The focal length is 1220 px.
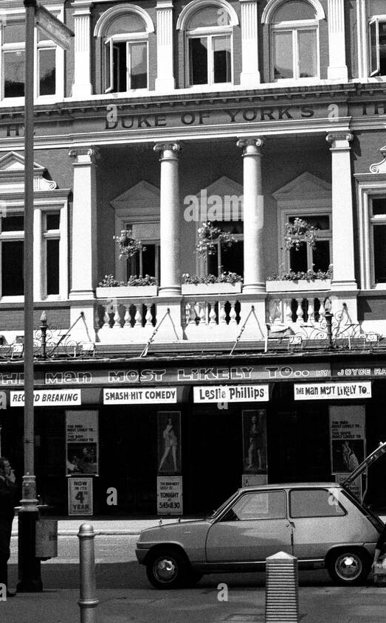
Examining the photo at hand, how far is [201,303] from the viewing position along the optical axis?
2957 centimetres

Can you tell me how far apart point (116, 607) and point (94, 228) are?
15879mm

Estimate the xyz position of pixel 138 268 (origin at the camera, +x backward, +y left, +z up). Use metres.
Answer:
(-31.02, 1.39, 1.11)

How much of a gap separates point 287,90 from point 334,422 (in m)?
8.07

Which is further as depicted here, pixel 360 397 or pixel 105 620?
pixel 360 397

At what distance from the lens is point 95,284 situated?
30.3 m

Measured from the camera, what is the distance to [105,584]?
19.1 meters

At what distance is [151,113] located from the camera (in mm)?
30059

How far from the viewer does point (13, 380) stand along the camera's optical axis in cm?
2854

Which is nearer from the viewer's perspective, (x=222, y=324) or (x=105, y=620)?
(x=105, y=620)

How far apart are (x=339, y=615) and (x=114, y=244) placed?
1771 centimetres

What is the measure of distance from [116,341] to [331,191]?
6.45 meters

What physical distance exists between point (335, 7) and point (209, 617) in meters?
18.6

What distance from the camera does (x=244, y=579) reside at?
19.4 m

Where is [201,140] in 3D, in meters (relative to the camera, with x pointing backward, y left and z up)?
(-29.94, -0.20, 4.23)

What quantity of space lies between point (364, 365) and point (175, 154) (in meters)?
7.28

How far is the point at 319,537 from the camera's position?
694 inches

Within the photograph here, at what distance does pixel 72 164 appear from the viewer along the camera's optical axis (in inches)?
1216

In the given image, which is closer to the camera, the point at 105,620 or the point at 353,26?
the point at 105,620

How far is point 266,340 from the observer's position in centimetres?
2820

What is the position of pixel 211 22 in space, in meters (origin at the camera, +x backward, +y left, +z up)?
(-30.31, -0.46, 7.28)
